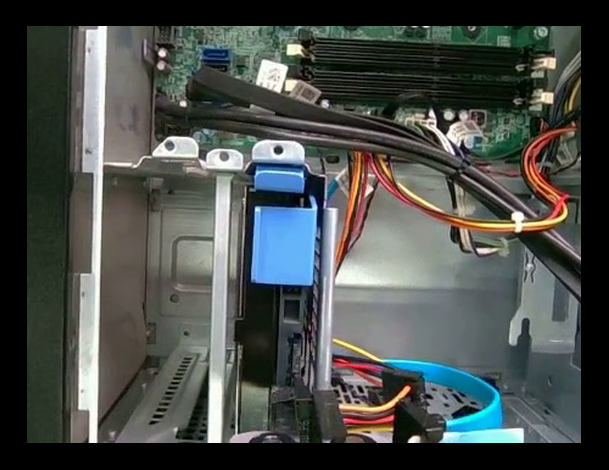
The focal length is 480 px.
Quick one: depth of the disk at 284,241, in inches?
6.4
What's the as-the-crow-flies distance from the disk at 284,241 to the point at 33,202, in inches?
3.1
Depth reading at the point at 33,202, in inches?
5.5
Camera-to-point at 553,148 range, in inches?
11.6
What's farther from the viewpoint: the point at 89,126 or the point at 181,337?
point at 181,337
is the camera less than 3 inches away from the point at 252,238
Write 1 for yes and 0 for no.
0
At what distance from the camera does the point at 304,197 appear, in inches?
6.7
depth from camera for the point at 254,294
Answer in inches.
6.6
